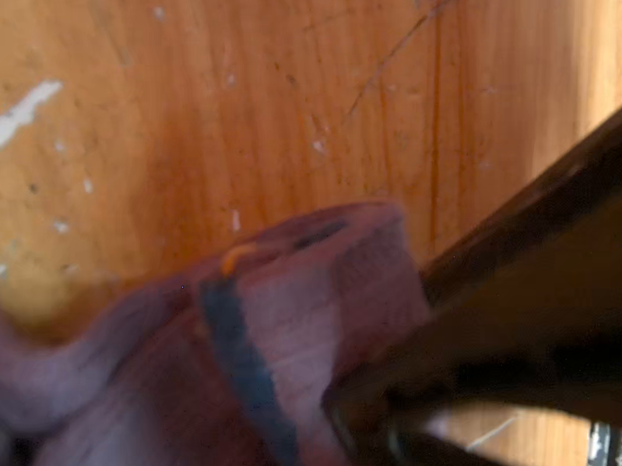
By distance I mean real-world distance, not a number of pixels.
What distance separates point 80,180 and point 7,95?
0.015m

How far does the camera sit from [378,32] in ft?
0.266

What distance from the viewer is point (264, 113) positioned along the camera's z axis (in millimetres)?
79

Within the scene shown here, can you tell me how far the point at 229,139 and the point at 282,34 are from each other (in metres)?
0.021

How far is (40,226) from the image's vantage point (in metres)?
0.075

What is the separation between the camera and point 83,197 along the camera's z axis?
7.6cm

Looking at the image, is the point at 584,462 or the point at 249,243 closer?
the point at 249,243

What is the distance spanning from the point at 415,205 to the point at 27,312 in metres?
0.078

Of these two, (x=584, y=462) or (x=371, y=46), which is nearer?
(x=371, y=46)

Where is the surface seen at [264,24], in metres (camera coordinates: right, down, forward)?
(-0.008, -0.036, 0.076)

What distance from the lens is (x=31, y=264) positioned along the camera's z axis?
76 mm

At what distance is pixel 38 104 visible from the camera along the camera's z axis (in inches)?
2.80

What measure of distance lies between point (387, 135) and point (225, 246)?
0.136ft

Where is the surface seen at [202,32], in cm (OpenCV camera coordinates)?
(-1.8, -3.3, 7.4)

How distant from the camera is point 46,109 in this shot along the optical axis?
0.071 meters

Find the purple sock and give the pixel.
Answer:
[147, 442]

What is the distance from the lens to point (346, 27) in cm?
7.9
